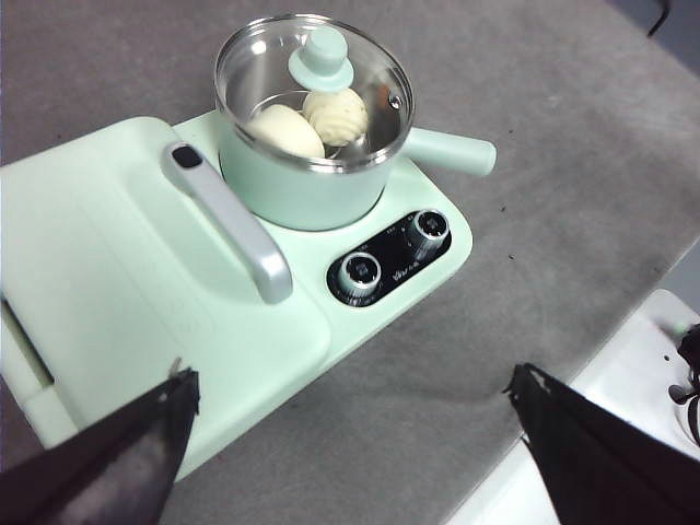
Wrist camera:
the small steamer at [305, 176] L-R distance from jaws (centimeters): left 4
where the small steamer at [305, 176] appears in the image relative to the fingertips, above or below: above
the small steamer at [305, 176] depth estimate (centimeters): 36
